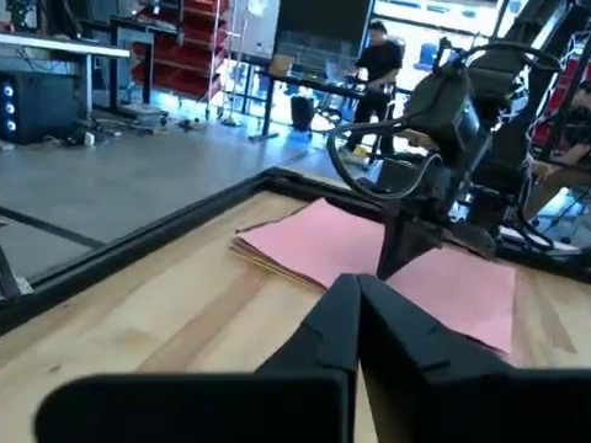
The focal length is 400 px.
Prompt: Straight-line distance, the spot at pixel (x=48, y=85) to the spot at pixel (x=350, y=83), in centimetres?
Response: 276.7 cm

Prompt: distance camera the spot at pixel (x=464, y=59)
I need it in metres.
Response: 0.415 m

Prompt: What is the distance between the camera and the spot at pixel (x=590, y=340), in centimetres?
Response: 40.7 cm

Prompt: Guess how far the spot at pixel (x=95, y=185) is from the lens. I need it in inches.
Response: 102.0 in

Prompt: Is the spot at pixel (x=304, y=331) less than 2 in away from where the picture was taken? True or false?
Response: False

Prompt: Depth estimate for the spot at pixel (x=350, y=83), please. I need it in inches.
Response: 170.0 in

